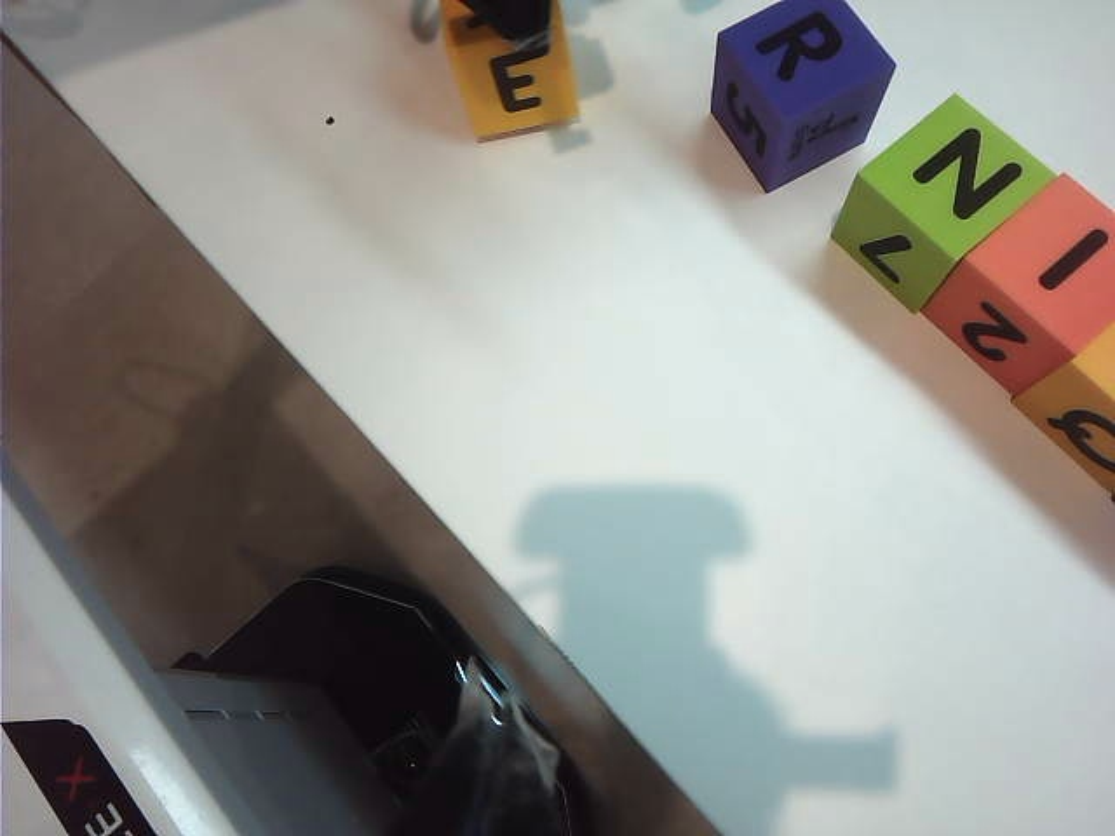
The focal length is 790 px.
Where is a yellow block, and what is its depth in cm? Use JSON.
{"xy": [513, 91], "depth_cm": 35.3}
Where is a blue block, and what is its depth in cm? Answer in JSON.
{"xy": [804, 74], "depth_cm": 31.2}
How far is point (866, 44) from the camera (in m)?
0.313
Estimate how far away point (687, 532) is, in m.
0.321
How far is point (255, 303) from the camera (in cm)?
37.1
